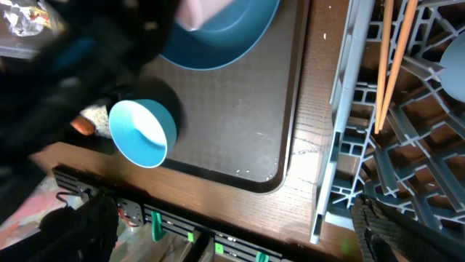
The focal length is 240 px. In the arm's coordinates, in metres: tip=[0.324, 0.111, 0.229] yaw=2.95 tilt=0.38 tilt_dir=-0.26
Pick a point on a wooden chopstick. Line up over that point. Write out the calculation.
Wooden chopstick: at (410, 10)
Spot straight below the gripper: (302, 88)
Gap right in the image ≈ 0.089 m
Gap up in the image ≈ 0.086 m
Image right, in the arm's axes = (cos(yaw), sin(yaw)) = (cos(2.95), sin(2.95)) = (-0.982, 0.190)
Image up, in the arm's axes = (-sin(yaw), cos(yaw)) = (-0.190, -0.982)
Move = gap right · image right + gap up · image up = 0.089 · (-0.982, 0.190) + 0.086 · (-0.190, -0.982) = (-0.104, -0.068) m
New position = tip + move = (0.324, 0.111) + (-0.104, -0.068) = (0.220, 0.043) m
Length of the move = √((-0.104)² + (-0.068)²) = 0.124 m
Lined up before moving (within 0.02 m)? 0.124 ≥ 0.02, so no
